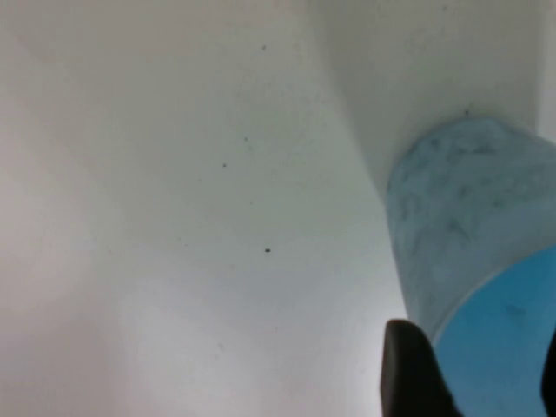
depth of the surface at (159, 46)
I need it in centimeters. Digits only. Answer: 16.3
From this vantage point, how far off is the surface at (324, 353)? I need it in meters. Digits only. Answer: 0.248
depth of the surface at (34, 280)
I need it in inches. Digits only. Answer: 8.3
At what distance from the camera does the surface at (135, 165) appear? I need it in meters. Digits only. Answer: 0.186
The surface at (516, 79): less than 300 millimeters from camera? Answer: yes
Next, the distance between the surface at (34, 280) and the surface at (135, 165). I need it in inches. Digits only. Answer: 2.7
